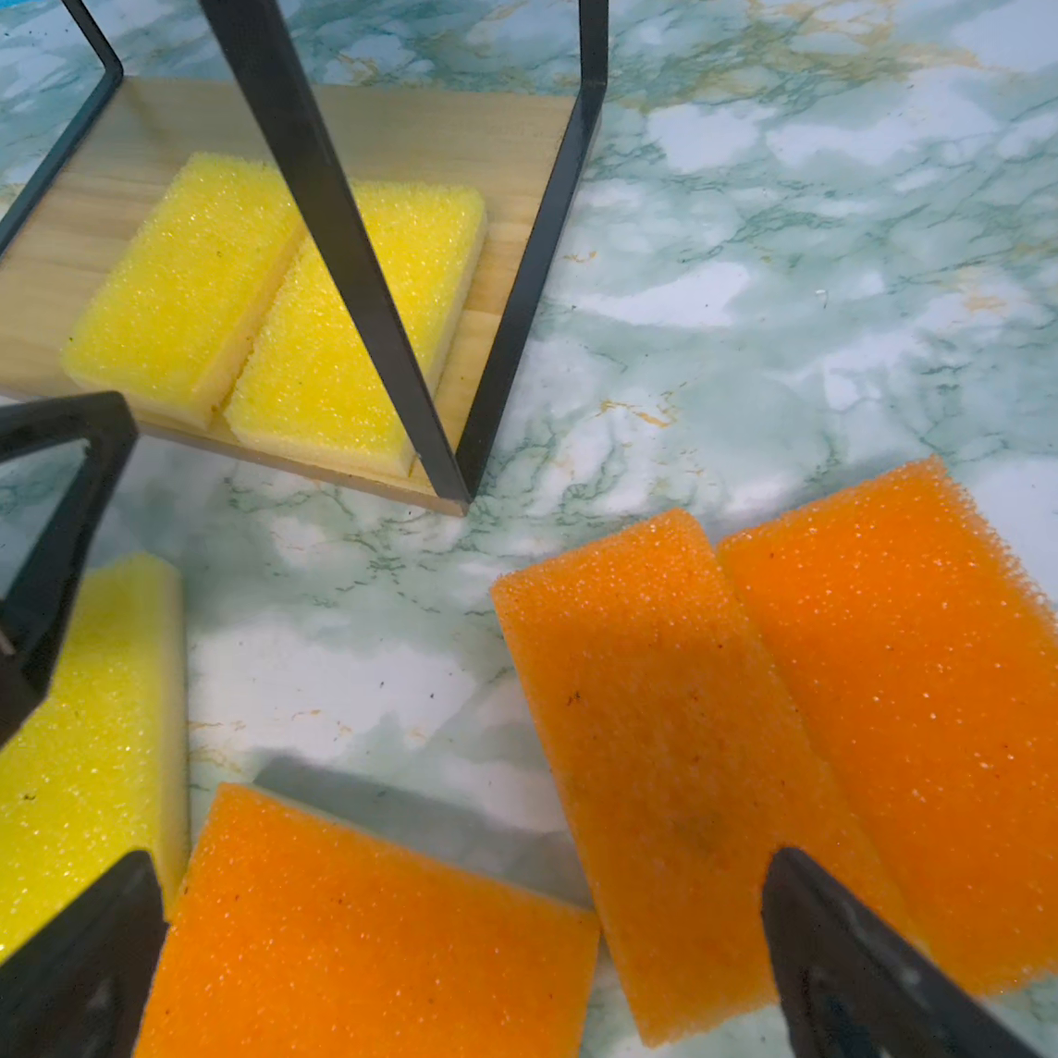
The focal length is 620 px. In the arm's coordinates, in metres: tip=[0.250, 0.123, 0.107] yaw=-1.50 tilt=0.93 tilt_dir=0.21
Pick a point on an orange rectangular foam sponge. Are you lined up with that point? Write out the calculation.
Orange rectangular foam sponge: pixel (691, 772)
Spot straight below the gripper: (514, 866)
Offset right in the image ~ 0.049 m
Offset up in the image ~ 0.022 m
Image right, in the arm's axes = (cos(yaw), sin(yaw)) = (cos(-1.50), sin(-1.50)) = (0.071, -0.997)
Image up, in the arm's axes = (-sin(yaw), cos(yaw)) = (0.997, 0.071)
Move = offset right * image right + offset up * image up = 0.049 * (0.071, -0.997) + 0.022 * (0.997, 0.071) = (0.025, -0.047) m
New position = tip + move = (0.250, 0.123) + (0.025, -0.047) = (0.275, 0.076) m
Distance to move = sqrt(0.025**2 + (-0.047)**2) = 0.053 m
Lined up (within 0.02 m)? 0.053 >= 0.02, so no
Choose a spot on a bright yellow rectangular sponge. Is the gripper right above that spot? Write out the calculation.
Bright yellow rectangular sponge: pixel (309, 407)
Spot straight below the gripper: (514, 866)
Offset right in the image ~ -0.064 m
Offset up in the image ~ 0.138 m
Image right, in the arm's axes = (cos(yaw), sin(yaw)) = (cos(-1.50), sin(-1.50)) = (0.071, -0.997)
Image up, in the arm's axes = (-sin(yaw), cos(yaw)) = (0.997, 0.071)
Move = offset right * image right + offset up * image up = -0.064 * (0.071, -0.997) + 0.138 * (0.997, 0.071) = (0.133, 0.074) m
New position = tip + move = (0.250, 0.123) + (0.133, 0.074) = (0.383, 0.197) m
Distance to move = sqrt(0.133**2 + 0.074**2) = 0.152 m
Lined up (within 0.02 m)? 0.152 >= 0.02, so no
